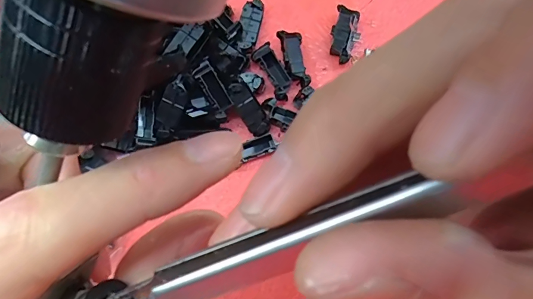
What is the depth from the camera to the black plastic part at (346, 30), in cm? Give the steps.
Edges: (353, 10), (340, 64)
Actual size parallel to the image plane ≈ 5.2 cm
Size in the image = √((353 - 340)² + (64 - 10)²) = 56 px
Focal length ≈ 390 px
Distance from the camera = focal length · actual size / size in the image = 390 · 5.2 / 56 = 36.2 cm
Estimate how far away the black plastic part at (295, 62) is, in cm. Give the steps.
Edges: (287, 31), (302, 88)
Actual size parallel to the image plane ≈ 5.4 cm
Size in the image = √((302 - 287)² + (88 - 31)²) = 59 px
Distance from the camera = focal length · actual size / size in the image = 390 · 5.4 / 59 = 35.7 cm
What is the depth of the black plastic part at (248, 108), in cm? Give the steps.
Edges: (231, 83), (265, 133)
Actual size parallel to the image plane ≈ 5.2 cm
Size in the image = √((265 - 231)² + (133 - 83)²) = 60 px
Distance from the camera = focal length · actual size / size in the image = 390 · 5.2 / 60 = 33.8 cm
